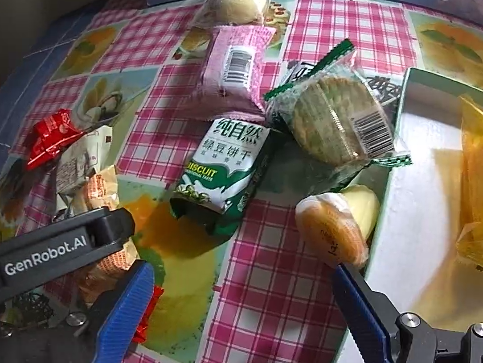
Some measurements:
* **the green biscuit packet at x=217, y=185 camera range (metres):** 0.159
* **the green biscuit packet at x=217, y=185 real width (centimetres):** 4.5
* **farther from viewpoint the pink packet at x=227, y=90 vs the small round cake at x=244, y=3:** small round cake
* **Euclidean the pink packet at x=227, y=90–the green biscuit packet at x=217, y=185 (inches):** 2.7
